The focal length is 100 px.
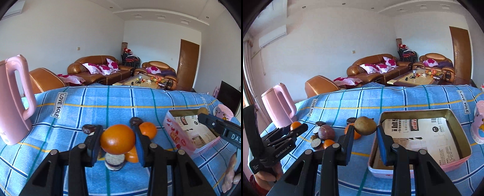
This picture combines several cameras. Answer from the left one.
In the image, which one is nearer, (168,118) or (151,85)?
(168,118)

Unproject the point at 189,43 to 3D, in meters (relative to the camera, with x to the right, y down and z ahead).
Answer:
(2.921, -2.374, 2.794)

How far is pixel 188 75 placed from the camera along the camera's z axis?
3353mm

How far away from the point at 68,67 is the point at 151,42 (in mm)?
3450

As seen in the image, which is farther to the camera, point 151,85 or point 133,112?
point 151,85

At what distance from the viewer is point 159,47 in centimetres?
346.9

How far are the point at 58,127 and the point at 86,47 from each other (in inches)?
111.46

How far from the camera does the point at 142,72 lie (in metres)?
3.236

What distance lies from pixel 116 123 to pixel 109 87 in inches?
5.19

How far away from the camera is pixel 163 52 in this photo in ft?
11.408

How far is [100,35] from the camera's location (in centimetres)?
270.8

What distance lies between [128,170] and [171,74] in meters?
3.496

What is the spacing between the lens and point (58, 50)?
1.703 m

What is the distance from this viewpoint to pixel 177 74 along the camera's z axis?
3.545m

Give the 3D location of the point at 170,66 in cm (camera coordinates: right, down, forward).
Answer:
(214.9, -136.6, 355.4)

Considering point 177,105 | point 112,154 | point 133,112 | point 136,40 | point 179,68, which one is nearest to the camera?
point 112,154

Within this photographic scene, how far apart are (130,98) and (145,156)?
0.828 ft

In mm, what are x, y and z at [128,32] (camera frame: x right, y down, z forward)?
(408, -3051, 3754)

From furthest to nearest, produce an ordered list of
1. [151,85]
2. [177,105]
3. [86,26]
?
[86,26] → [151,85] → [177,105]

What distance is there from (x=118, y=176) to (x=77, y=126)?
0.544 ft

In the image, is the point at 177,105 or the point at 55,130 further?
the point at 177,105

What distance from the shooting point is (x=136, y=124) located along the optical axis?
233mm

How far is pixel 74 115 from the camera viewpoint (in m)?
0.248
